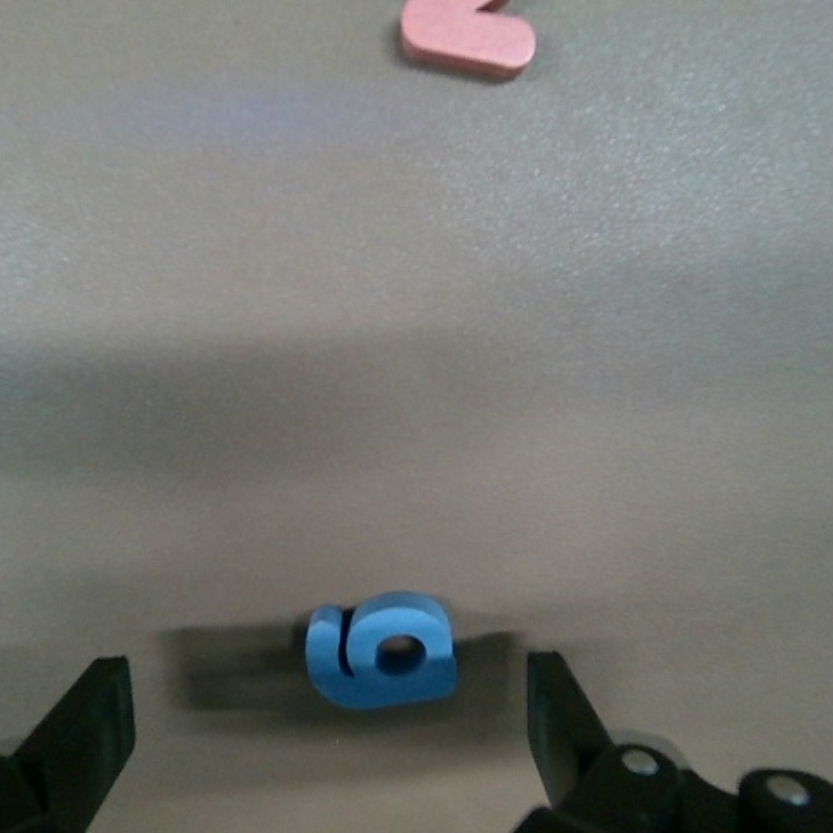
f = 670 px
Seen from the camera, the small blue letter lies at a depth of 14.8 cm.
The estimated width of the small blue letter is 3.2 cm.
